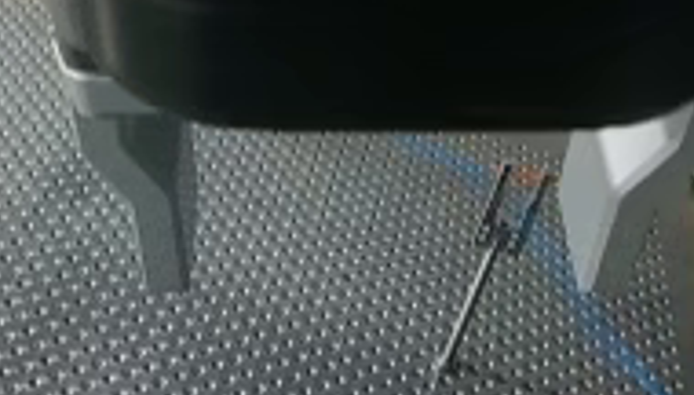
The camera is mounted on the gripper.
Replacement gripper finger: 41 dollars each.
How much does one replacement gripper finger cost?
One replacement gripper finger costs 41 dollars.

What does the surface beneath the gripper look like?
It is a grey metallic-looking surface covered in a regular pattern of small bumps or holes.

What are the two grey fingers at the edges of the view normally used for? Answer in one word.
Gripping

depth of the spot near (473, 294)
734 mm

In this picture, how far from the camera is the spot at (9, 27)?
989 mm

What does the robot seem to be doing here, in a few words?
Reaching toward a thin forked object

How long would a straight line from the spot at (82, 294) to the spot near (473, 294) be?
260 mm

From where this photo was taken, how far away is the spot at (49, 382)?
663 mm

